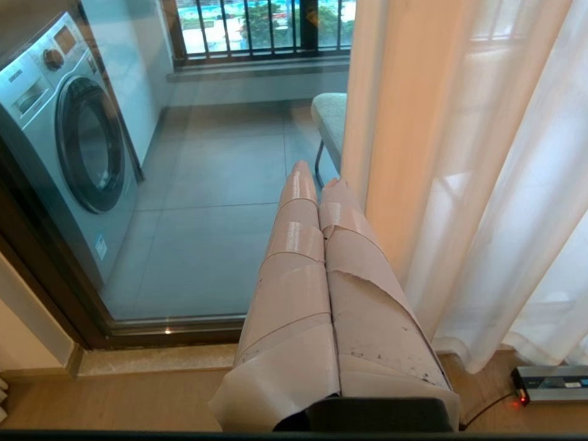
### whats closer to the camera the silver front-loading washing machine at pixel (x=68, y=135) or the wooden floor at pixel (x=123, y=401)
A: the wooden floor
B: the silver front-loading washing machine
B

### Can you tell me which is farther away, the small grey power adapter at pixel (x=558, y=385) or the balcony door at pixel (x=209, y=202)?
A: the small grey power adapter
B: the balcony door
A

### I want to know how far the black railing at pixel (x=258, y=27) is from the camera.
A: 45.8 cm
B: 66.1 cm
B

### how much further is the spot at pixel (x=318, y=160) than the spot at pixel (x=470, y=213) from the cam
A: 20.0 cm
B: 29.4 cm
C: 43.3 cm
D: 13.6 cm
D

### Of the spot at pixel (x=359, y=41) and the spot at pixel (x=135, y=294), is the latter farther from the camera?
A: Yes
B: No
A

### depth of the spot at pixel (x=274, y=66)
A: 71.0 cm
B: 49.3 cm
A

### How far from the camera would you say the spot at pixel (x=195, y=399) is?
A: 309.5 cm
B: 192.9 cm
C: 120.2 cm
C

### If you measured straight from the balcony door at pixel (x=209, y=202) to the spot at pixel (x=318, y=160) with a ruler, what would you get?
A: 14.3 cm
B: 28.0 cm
B

